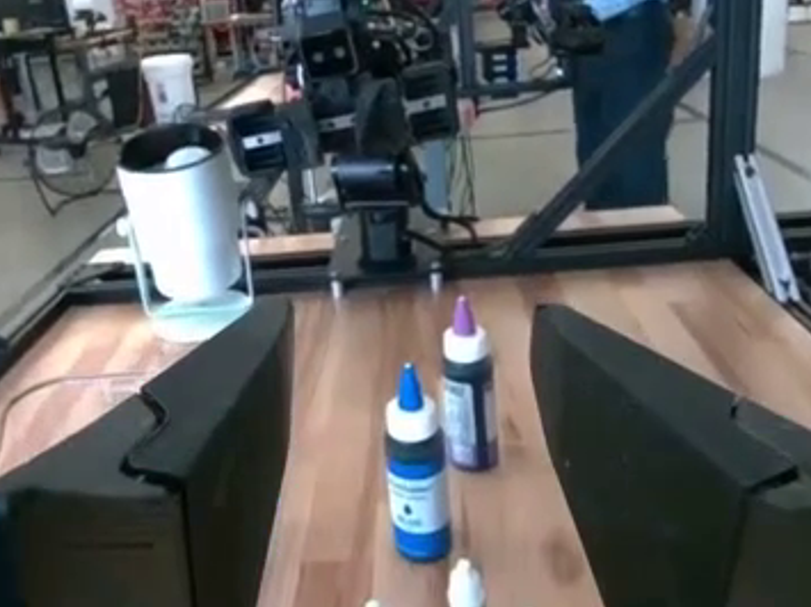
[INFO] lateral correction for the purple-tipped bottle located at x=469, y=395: right
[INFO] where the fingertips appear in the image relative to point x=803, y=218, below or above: below
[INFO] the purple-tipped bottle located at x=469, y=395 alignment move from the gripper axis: right by 6.2 centimeters, down by 22.4 centimeters
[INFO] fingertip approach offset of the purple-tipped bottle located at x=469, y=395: 32.1 centimeters
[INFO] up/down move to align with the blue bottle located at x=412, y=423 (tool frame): down by 19.6 centimeters
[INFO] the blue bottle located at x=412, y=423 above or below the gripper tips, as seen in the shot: below
